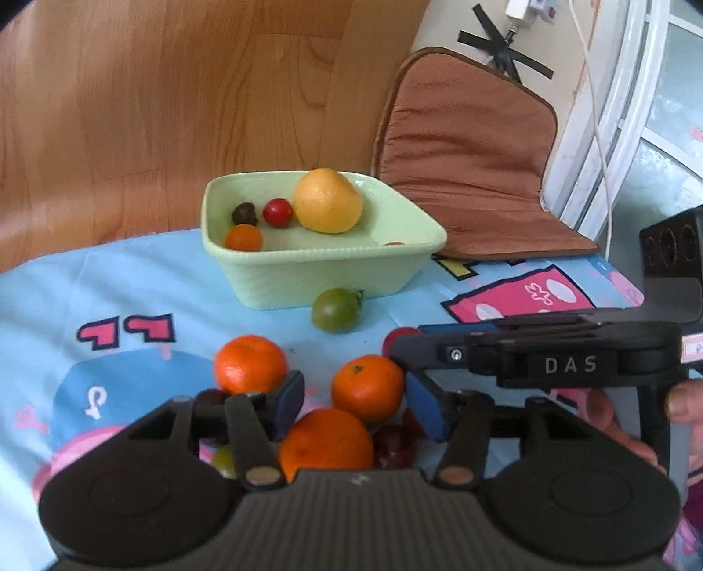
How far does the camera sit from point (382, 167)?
It's about 380 millimeters away.

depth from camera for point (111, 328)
Point (111, 328) sits about 172 millimeters away.

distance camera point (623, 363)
About 92 millimeters.

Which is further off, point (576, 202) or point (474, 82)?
Point (576, 202), it's more distant.

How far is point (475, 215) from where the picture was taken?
Approximately 392 millimeters.

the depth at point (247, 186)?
The camera is 293 millimeters from point (247, 186).

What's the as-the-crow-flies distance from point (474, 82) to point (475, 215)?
Estimated: 183 millimeters.

